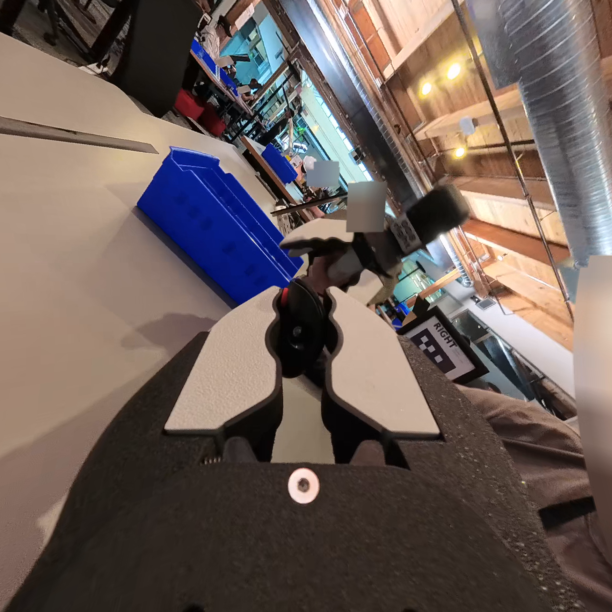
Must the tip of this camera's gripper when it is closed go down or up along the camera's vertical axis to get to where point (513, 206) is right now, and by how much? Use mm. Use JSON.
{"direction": "up", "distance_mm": 1706}

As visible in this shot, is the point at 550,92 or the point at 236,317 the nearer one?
the point at 236,317

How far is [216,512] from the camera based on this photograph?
45mm

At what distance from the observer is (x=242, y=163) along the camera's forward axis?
148.1cm

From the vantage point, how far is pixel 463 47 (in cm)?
333.3

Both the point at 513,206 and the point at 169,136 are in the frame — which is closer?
the point at 169,136

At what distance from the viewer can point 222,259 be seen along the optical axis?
1.331ft

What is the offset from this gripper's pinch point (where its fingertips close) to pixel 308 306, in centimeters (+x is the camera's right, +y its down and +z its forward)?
(0.2, 0.8, -3.9)

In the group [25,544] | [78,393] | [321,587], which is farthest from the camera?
[78,393]

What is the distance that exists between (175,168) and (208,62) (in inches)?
182.23

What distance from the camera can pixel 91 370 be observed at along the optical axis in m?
0.202

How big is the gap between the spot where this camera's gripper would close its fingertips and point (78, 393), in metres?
0.184

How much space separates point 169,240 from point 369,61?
650.5cm

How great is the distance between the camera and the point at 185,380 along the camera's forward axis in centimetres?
7.5

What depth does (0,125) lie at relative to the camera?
26.9 centimetres

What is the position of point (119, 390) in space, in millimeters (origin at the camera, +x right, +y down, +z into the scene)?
(-153, 69, 210)

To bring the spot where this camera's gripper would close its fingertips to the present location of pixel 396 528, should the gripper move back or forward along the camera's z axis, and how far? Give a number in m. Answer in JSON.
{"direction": "back", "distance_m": 0.100}

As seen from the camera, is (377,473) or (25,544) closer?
(377,473)

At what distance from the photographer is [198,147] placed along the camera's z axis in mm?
919

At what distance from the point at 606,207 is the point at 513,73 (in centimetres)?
134.2

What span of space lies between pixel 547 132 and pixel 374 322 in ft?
10.004

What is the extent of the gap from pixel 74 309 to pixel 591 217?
3.436 m

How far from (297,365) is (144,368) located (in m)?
0.197

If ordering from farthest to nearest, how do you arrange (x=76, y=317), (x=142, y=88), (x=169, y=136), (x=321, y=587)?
(x=142, y=88) > (x=169, y=136) > (x=76, y=317) > (x=321, y=587)

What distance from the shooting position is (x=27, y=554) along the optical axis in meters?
0.129

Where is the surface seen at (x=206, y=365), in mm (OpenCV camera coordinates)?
(-31, 18, 80)

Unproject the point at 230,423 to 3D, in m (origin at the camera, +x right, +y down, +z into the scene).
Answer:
(-0.019, 0.029, 0.064)
